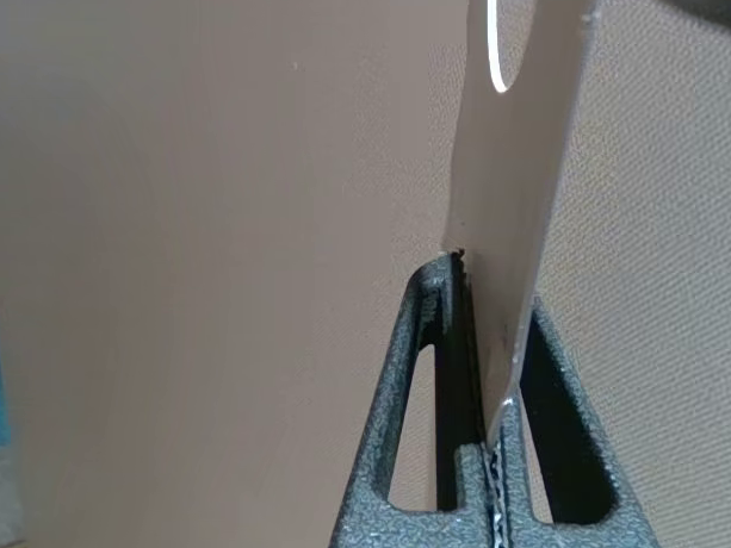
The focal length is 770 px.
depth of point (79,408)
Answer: about 660 mm
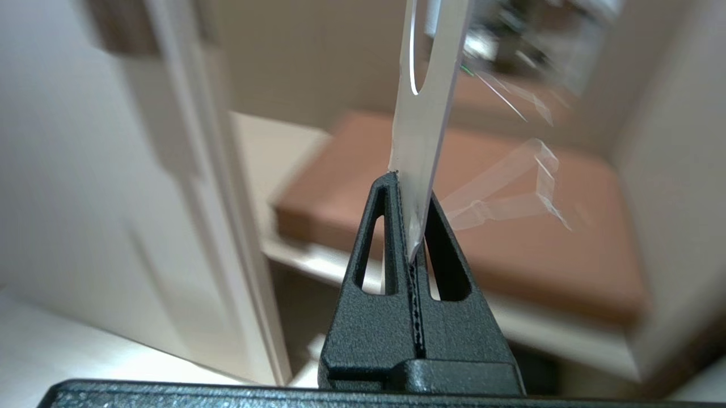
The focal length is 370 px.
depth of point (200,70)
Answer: about 422 mm
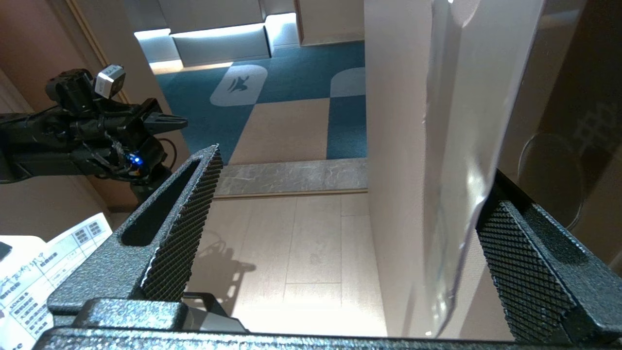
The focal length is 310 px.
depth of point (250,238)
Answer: about 1292 mm
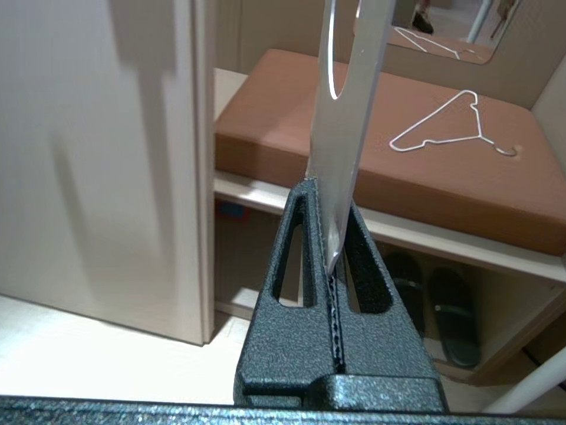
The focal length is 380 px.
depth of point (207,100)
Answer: about 519 mm
